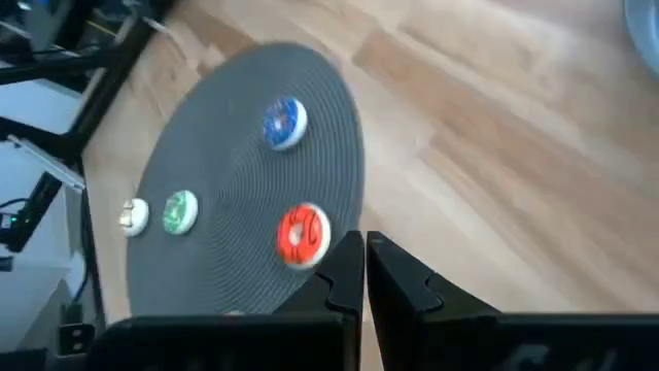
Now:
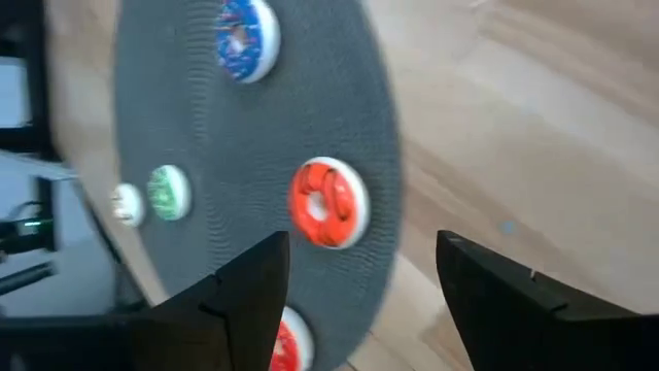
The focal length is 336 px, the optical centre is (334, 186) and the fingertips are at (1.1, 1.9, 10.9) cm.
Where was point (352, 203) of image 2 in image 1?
[320, 236]
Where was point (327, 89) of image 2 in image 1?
[325, 166]
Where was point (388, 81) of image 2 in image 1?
[362, 170]
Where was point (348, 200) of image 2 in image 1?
[318, 233]
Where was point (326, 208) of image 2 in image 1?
[302, 235]
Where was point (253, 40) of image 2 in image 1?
[290, 125]
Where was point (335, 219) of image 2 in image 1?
[306, 244]
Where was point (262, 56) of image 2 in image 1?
[291, 136]
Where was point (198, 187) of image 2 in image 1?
[204, 212]
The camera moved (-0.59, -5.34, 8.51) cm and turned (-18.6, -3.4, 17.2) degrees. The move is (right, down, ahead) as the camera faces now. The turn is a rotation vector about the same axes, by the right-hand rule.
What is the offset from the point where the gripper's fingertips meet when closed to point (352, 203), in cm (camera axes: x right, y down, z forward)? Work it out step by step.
Match in image 1: (320, 236)
Lens distortion: small
Corrected for the turn = (320, 236) rotated by (18.6, 3.4, -17.2) degrees = (339, 126)
Disparity in y = 126 - 203 = -77 px
Pixels from centre = 126 - 186 = -60 px
Depth = (focal length * move down - pixels from centre * move ahead) / disparity = (336 * (-5.34) - (-60) * 8.51) / (-77) = (-1794.24 - (-510.6)) / (-77) = -1283.64 / (-77) = 16.7 cm
Right of the camera = (x - centre x) * depth / focal length = (352 - 334) * 16.7 / 336 = 0.9 cm
Down from the camera = (y - centre y) * depth / focal length = (203 - 186) * 16.7 / 336 = 0.8 cm
From the fingertips = (right, down, depth) - fingertips = (0.9, 0.8, 16.7) - (1.1, 1.9, 10.9) = (-0.2, -1.1, 5.8) cm
If I closed now, would that point be between the fingertips? no
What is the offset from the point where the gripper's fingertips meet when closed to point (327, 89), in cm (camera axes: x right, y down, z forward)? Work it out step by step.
Match in image 1: (325, 166)
Lens distortion: small
Corrected for the turn = (325, 166) rotated by (18.6, 3.4, -17.2) degrees = (322, 53)
Disparity in y = 53 - 89 = -36 px
Pixels from centre = 53 - 186 = -133 px
Depth = (focal length * move down - pixels from centre * move ahead) / disparity = (336 * (-5.34) - (-133) * 8.51) / (-36) = (-1794.24 - (-1131.83)) / (-36) = -662.41 / (-36) = 18.4 cm
Right of the camera = (x - centre x) * depth / focal length = (327 - 334) * 18.4 / 336 = -0.4 cm
Down from the camera = (y - centre y) * depth / focal length = (89 - 186) * 18.4 / 336 = -5.3 cm
From the fingertips = (right, down, depth) - fingertips = (-0.4, -5.3, 18.4) - (1.1, 1.9, 10.9) = (-1.5, -7.2, 7.5) cm
If I closed now, would that point be between the fingertips? no
